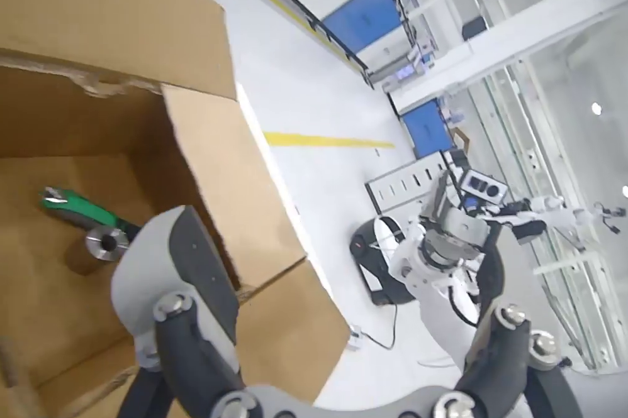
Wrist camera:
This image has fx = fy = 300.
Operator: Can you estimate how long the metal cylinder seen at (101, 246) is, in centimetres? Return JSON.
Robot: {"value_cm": 6.5}
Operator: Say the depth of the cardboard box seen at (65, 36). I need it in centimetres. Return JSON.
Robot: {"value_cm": 21.2}
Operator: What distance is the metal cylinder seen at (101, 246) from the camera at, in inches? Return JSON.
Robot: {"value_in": 11.5}
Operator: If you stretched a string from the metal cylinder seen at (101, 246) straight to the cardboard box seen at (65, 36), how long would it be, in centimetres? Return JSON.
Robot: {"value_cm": 18.8}
